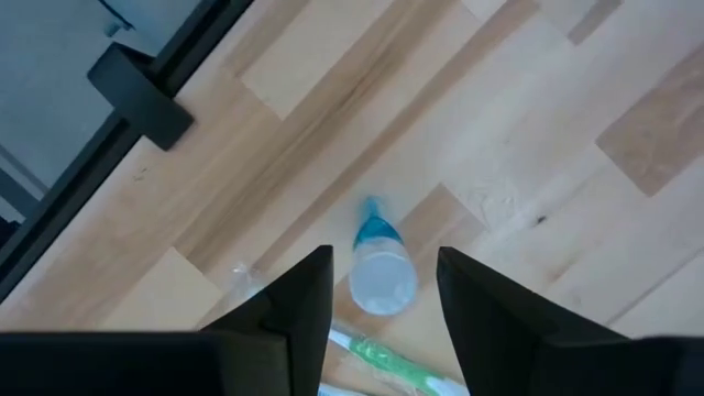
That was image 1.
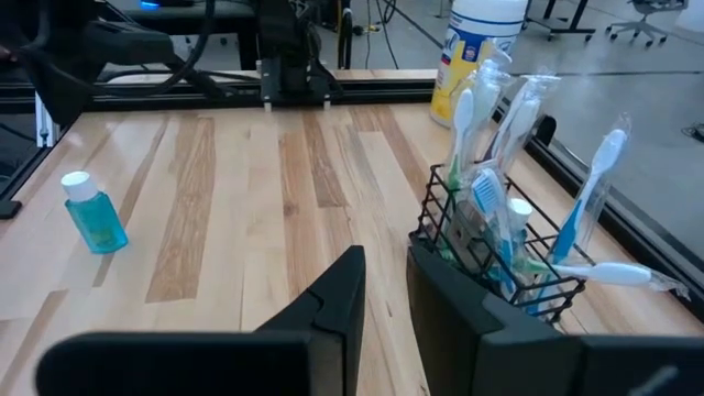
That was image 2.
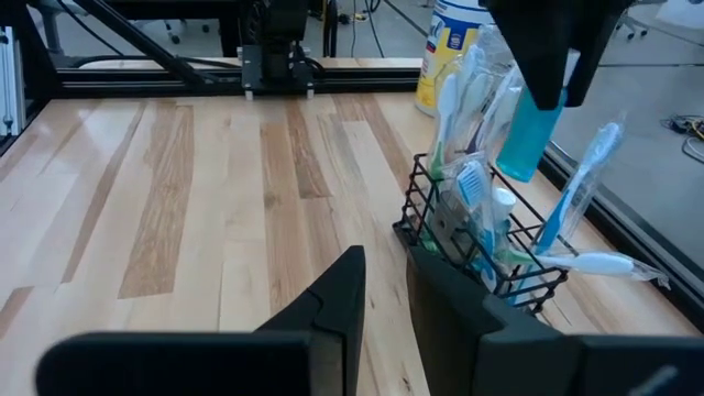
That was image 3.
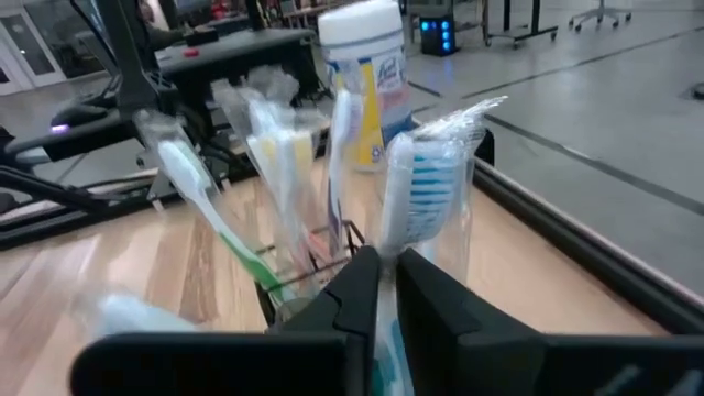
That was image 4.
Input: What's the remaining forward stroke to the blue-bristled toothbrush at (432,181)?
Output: About 1.6 centimetres.
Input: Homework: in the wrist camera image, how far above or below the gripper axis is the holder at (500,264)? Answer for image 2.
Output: Down: 8.5 centimetres.
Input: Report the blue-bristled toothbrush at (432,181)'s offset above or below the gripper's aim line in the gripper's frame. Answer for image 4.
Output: Up: 2.0 centimetres.
